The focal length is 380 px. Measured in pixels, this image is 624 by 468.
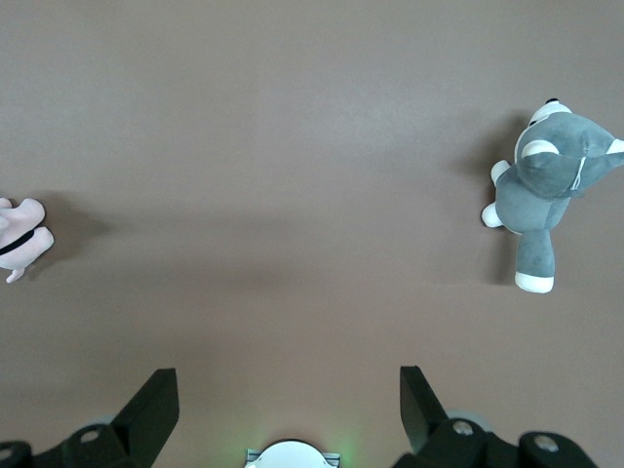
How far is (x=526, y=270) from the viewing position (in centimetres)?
56.9

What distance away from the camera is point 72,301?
67.2cm

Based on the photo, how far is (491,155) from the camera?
2.039 feet

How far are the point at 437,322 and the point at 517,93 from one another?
0.41 meters

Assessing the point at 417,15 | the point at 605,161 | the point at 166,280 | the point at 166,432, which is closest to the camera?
the point at 166,432

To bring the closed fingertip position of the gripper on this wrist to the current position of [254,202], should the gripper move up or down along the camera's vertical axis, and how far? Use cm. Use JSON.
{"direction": "up", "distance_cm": 11.6}

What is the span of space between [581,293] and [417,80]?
1.559 feet

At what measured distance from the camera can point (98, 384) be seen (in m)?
0.70

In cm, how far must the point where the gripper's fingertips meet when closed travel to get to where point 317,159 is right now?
49.6

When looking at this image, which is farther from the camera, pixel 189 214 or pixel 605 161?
pixel 189 214

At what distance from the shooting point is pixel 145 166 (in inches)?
24.65

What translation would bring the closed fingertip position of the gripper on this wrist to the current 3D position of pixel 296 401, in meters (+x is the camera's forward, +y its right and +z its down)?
(0.546, -0.022, 0.253)

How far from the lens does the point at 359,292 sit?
2.191 ft

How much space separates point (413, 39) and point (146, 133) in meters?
0.45

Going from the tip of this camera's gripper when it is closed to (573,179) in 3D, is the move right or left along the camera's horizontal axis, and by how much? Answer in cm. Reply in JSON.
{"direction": "right", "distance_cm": 35.0}

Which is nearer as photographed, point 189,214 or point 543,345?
point 189,214

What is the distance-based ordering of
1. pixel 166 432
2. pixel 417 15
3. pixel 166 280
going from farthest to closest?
pixel 166 280 > pixel 417 15 > pixel 166 432

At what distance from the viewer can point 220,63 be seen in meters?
0.59

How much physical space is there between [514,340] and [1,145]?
37.39 inches

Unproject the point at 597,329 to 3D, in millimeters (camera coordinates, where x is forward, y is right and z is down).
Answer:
(680, 515, 170)

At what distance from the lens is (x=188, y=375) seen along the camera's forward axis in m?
0.70

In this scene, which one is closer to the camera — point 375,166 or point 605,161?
point 605,161

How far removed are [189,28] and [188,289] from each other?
16.82 inches

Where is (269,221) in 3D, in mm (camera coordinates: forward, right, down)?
(644, -76, -23)

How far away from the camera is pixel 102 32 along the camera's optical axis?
23.07 inches

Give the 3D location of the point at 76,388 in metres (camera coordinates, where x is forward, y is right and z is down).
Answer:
(0.705, -0.448, 0.289)

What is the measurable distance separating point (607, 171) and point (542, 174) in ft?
0.27
